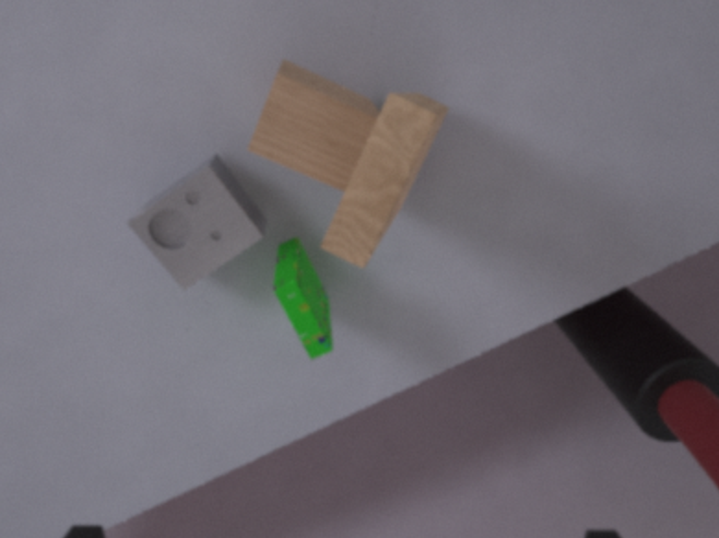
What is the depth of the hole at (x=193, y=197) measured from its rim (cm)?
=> 0.5
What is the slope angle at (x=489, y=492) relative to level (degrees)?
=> 90
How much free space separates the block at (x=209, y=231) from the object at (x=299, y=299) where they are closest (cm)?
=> 2.2
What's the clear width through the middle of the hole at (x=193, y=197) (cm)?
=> 1.1
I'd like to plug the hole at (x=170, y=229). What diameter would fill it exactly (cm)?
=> 3.1
